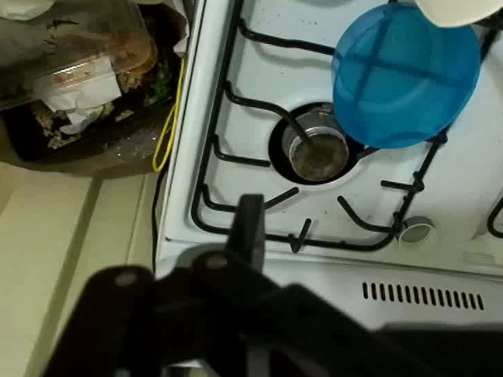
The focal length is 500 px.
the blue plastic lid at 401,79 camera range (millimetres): 438
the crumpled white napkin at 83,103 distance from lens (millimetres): 630
